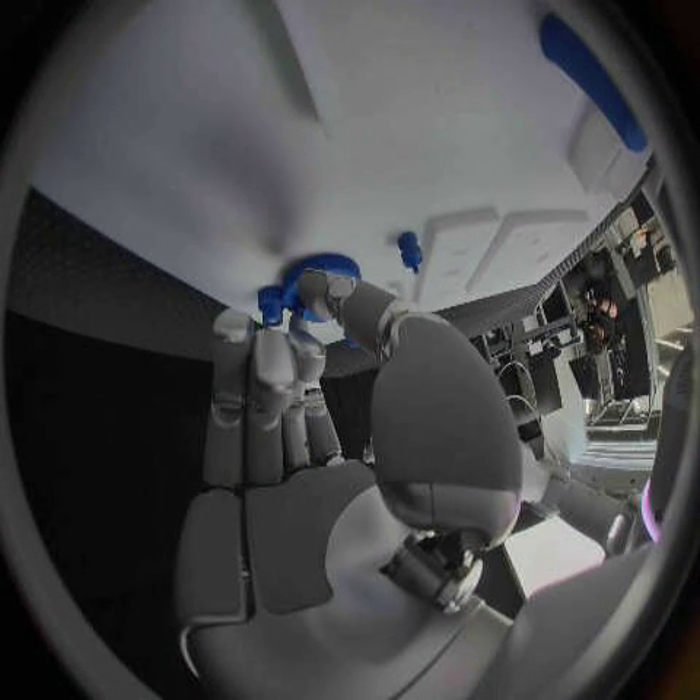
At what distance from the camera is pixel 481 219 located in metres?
0.098

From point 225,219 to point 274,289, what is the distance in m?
0.062

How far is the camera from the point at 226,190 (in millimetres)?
65

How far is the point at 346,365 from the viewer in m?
0.509

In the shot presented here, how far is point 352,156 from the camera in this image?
0.220 ft

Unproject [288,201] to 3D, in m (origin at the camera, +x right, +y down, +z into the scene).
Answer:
(-0.027, -0.056, 0.081)

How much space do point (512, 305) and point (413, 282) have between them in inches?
12.47

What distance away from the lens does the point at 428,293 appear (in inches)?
7.71

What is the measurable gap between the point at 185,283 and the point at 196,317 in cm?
5.0

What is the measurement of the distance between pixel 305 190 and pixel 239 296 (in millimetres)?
92

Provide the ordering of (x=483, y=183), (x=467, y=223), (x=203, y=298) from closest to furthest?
(x=483, y=183) < (x=467, y=223) < (x=203, y=298)

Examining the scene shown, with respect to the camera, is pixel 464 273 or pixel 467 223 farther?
pixel 464 273

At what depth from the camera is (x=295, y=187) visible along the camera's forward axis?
75 millimetres

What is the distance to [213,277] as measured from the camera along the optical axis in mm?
111

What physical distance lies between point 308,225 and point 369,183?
37mm

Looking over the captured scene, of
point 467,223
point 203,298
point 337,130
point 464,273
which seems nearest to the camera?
point 337,130

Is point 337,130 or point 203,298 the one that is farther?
point 203,298

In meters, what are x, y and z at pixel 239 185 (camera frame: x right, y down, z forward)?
(-0.045, -0.056, 0.066)

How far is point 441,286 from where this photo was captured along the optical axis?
0.601 feet

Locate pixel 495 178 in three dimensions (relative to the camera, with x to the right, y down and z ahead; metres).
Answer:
(0.084, -0.076, 0.074)

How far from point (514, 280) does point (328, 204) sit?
255 mm

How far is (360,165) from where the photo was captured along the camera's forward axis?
71mm

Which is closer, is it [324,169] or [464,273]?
[324,169]
